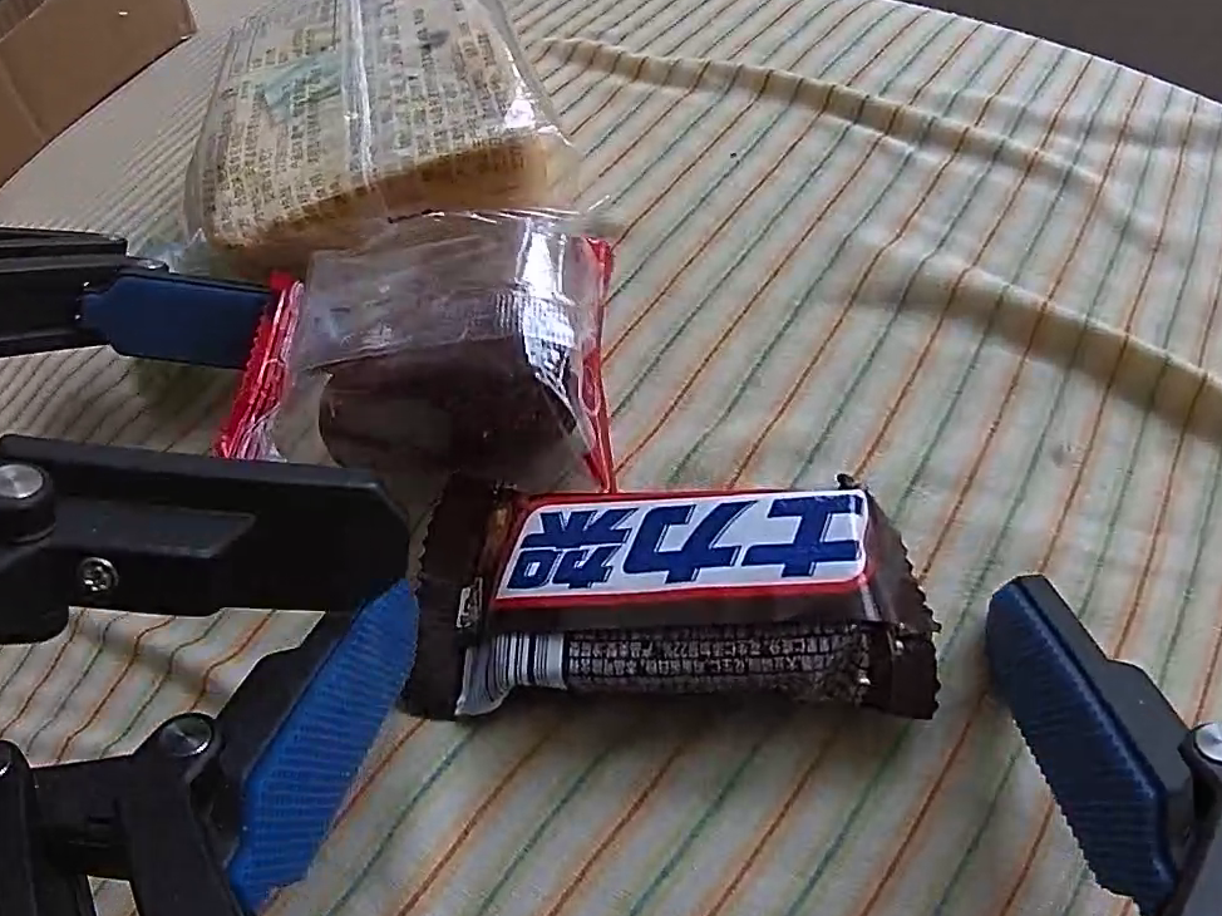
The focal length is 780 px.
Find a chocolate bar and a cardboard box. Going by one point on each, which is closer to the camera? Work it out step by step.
Chocolate bar: at (792, 596), depth ≈ 9.9 cm
Cardboard box: at (80, 24), depth ≈ 24.5 cm
Compare the depths: 9.9 < 24.5
Answer: chocolate bar
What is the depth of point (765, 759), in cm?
10.2
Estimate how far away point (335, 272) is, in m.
0.131
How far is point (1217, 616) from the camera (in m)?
0.105
